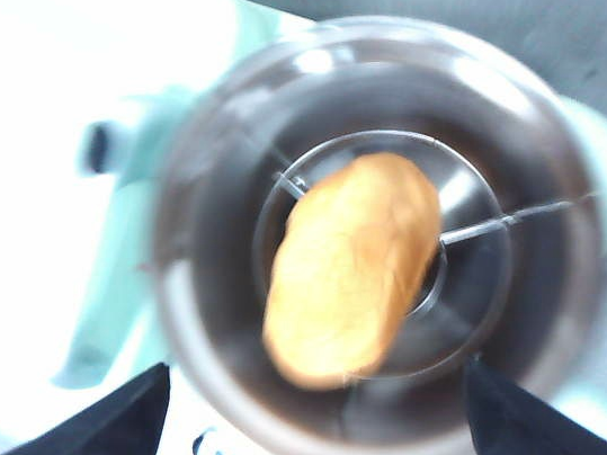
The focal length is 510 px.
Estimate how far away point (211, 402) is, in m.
0.183
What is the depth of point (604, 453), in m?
0.080
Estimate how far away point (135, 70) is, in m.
0.229
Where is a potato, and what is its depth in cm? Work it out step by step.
Pixel: (356, 252)
Endpoints: (293, 384), (398, 155)
Apparent span = √((398 - 293)² + (384 - 155)²) = 252 px
Physical span ≈ 9.0 cm
Distance = focal length × physical span / apparent span = 510 × 9.0 / 252 = 18.2 cm
